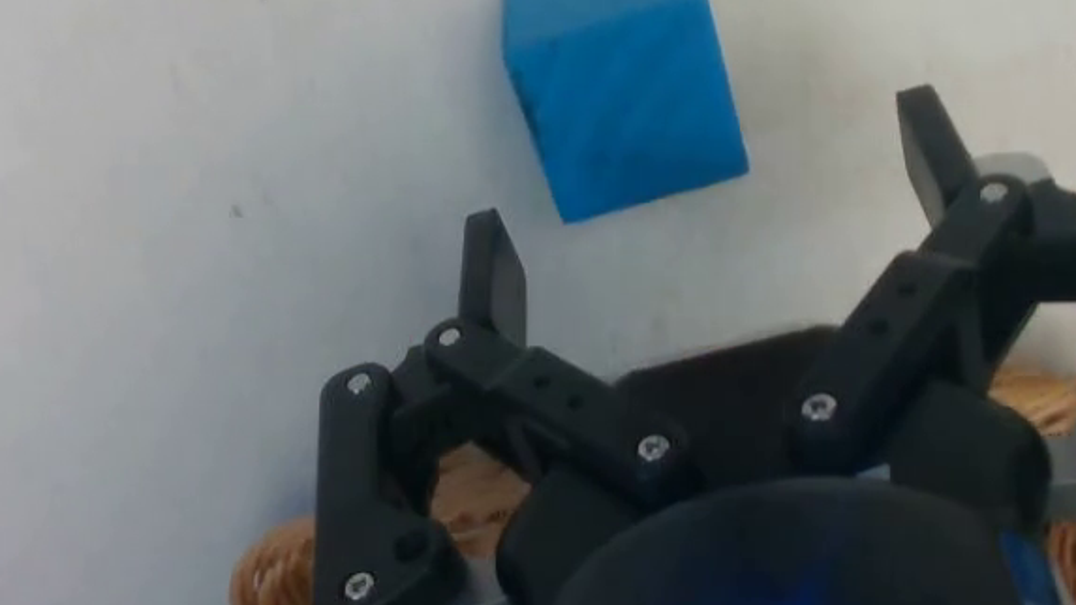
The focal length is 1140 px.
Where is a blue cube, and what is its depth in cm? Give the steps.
Pixel: (626, 70)
Opposite edges: (522, 110), (719, 44)
Size in the image = sqrt((719 - 522)^2 + (110 - 44)^2) = 208 px
Actual size ≈ 4.8 cm
Depth = focal length * actual size / size in the image = 1140 * 4.8 / 208 = 26.3 cm
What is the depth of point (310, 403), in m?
0.39
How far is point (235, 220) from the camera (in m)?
0.35
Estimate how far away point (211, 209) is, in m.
0.34
